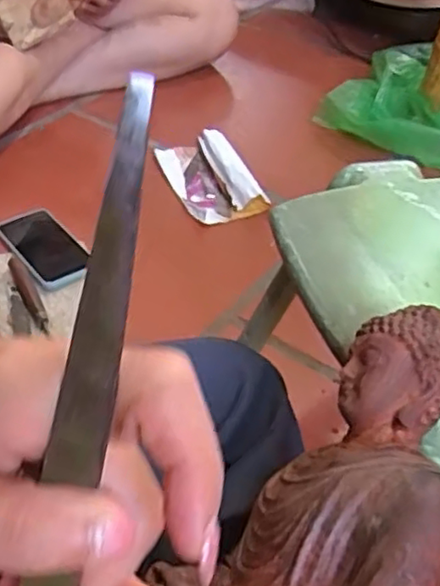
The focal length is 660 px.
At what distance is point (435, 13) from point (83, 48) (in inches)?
25.12

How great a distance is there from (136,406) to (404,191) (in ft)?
1.400

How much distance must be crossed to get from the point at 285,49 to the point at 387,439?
1161 millimetres

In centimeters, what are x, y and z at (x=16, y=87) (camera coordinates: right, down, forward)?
(-29.4, -29.5, 91.3)

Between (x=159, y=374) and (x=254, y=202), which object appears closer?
(x=159, y=374)

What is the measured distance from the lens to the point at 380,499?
0.948 feet

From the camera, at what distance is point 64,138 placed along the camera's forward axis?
3.333 ft

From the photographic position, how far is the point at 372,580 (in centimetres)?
26.4

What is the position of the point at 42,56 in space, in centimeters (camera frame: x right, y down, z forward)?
(-30.8, -40.8, 110.4)

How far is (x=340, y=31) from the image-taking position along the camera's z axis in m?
1.404

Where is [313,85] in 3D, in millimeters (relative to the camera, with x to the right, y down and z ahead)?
(161, -373, 1211)

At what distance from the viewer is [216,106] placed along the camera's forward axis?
3.807 feet

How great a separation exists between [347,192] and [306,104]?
68.5cm

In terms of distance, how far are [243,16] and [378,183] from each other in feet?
3.469

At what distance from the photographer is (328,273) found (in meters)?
0.453

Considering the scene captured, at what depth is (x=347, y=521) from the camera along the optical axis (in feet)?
0.947

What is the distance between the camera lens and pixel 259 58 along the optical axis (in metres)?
1.313

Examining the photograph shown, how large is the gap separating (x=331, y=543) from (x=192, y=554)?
6.31 inches

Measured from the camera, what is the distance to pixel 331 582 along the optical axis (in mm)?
284
